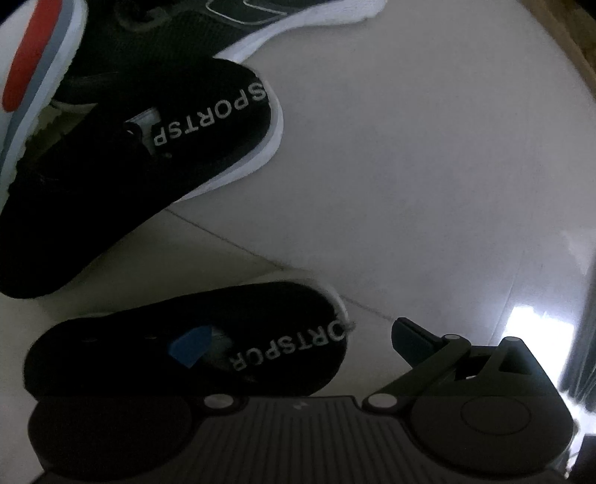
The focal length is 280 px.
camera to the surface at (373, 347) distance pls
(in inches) 8.9
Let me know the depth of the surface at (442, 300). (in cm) 23.5
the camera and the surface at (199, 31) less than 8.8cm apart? No
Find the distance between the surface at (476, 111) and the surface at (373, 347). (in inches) 10.8
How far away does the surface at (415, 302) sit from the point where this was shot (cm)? 23.0
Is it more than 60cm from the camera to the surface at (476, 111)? No
